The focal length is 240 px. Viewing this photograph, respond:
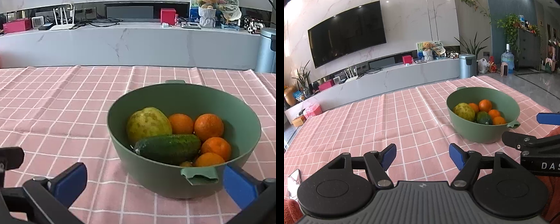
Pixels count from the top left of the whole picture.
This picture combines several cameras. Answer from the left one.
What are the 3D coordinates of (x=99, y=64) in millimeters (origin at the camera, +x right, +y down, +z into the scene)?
(-310, -381, 1891)

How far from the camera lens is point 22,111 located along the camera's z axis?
477mm

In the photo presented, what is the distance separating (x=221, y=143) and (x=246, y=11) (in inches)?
75.24

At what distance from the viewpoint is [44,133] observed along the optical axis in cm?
40.7

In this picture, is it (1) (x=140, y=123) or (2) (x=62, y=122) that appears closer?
(1) (x=140, y=123)

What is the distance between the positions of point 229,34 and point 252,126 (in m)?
1.604

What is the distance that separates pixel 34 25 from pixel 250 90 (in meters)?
2.039

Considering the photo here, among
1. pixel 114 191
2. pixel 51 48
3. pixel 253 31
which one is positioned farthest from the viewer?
pixel 51 48

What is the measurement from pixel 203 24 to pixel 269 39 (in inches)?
22.85

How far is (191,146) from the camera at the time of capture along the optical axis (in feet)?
0.976

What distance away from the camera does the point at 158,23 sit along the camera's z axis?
189.7cm

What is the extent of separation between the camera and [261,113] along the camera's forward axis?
0.452 meters

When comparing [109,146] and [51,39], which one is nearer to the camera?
[109,146]

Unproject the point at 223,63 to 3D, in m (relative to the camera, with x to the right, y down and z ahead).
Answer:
(0.667, -0.390, 1.793)

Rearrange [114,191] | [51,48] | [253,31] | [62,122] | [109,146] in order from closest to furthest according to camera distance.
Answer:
1. [114,191]
2. [109,146]
3. [62,122]
4. [253,31]
5. [51,48]

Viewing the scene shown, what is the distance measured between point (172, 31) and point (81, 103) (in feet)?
4.586

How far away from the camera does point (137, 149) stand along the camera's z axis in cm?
23.4

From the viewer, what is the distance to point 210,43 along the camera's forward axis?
1.726 metres

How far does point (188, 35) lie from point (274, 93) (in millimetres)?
1305

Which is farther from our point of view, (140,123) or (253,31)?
(253,31)

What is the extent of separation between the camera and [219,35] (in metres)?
1.688

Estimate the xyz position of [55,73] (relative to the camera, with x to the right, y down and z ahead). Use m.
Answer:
(-0.238, -0.109, 0.664)

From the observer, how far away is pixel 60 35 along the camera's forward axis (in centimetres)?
178.7
